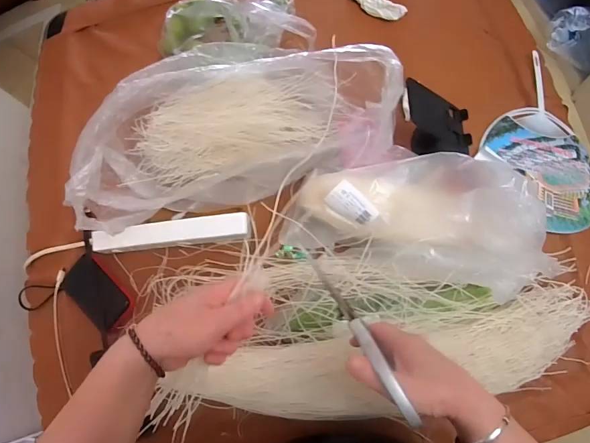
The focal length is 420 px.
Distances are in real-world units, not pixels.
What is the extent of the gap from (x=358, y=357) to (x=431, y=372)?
2.64 inches

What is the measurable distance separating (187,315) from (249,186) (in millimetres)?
266

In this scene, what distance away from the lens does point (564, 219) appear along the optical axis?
0.552m

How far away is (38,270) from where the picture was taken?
57.3 centimetres

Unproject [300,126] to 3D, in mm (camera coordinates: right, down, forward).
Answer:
(9, -135, 576)

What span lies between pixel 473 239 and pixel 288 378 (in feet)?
0.929

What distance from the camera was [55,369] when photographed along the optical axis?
52.9 cm

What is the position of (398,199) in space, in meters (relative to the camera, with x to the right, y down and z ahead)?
(0.125, -0.028, 0.490)

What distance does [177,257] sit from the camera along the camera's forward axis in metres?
0.573

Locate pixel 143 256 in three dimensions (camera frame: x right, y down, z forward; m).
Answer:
(-0.224, 0.050, 0.582)

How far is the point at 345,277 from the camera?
1.669 feet

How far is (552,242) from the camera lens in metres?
0.573

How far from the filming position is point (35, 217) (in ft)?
1.922

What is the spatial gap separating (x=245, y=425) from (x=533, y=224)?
45.2 cm

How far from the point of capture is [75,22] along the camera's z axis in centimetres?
70.9

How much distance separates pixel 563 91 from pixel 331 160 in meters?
1.507

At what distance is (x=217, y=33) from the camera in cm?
62.9
